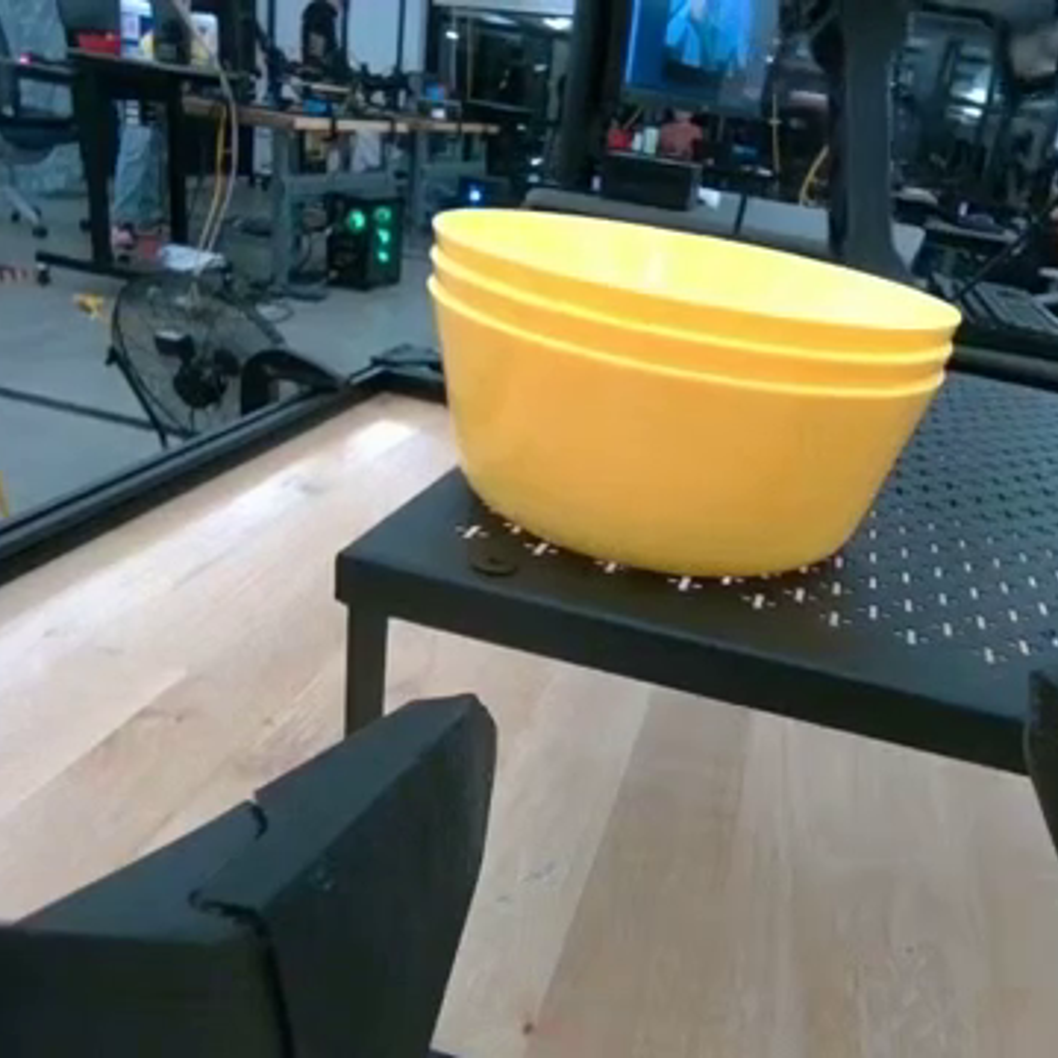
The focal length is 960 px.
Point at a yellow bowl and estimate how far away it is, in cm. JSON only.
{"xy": [677, 471], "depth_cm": 19.1}
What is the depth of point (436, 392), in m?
0.804
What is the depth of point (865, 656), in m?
0.190
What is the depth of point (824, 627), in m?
0.198
